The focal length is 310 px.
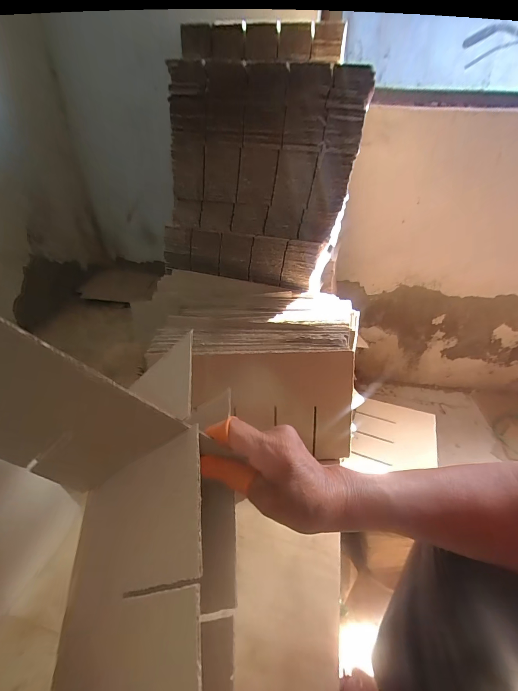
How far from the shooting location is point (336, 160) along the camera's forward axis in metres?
0.432

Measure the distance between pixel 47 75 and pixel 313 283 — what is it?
728 millimetres

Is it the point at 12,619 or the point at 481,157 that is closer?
the point at 12,619

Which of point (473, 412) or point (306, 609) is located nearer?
point (306, 609)

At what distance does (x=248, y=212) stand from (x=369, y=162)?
0.407 m

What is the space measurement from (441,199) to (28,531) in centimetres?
101.0

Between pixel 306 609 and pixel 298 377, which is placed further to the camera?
pixel 298 377

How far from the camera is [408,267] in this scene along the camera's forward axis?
33.57 inches

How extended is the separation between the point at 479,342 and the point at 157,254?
1.033 m

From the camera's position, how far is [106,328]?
2.483 ft

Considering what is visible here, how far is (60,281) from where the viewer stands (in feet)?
2.623

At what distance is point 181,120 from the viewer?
1.457ft

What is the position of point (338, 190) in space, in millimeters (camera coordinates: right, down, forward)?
(117, -226, 452)

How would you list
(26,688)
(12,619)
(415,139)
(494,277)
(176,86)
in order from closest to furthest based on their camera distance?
(26,688), (12,619), (176,86), (415,139), (494,277)

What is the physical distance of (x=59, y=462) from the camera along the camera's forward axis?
29.9 cm

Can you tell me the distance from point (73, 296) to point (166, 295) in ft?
1.497

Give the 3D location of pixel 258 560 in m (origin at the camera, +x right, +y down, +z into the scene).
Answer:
(0.000, 0.254, 0.365)

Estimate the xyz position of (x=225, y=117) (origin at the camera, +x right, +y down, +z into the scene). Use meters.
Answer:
(-0.049, -0.333, 0.451)

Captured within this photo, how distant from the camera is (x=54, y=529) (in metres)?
0.373

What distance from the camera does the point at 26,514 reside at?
37.0 centimetres

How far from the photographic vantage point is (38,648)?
30.6 centimetres

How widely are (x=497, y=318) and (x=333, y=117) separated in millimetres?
809

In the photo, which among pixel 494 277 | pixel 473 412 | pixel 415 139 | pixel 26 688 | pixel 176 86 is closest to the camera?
pixel 26 688
